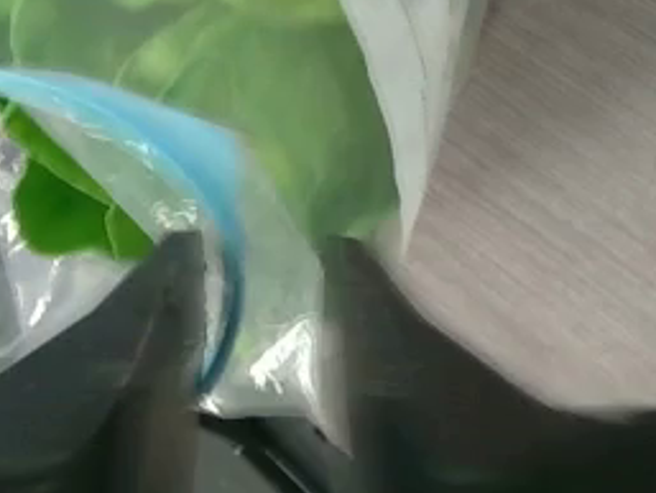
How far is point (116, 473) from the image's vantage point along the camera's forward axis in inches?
3.19

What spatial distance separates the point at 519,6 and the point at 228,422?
22.9cm

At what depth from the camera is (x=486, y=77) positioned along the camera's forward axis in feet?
1.09

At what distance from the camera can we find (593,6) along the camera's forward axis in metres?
0.30

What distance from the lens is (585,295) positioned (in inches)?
13.15

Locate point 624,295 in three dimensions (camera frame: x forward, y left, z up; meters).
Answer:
(0.327, -0.094, -0.015)

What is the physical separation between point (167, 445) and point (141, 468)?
0.71 inches

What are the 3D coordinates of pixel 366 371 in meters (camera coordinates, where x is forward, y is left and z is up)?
(0.096, -0.003, -0.012)

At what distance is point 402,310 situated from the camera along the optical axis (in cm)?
11.1

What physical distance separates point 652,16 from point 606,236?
0.07 meters

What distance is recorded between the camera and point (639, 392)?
33.3 centimetres

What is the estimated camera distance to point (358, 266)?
0.415 feet

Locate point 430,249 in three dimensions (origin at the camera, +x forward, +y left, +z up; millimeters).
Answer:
(362, -36, 0)

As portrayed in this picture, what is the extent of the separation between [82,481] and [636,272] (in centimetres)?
27.8

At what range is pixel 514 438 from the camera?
0.251 ft

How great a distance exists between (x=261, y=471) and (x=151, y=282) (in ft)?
1.09

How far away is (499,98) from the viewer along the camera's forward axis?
0.33 meters
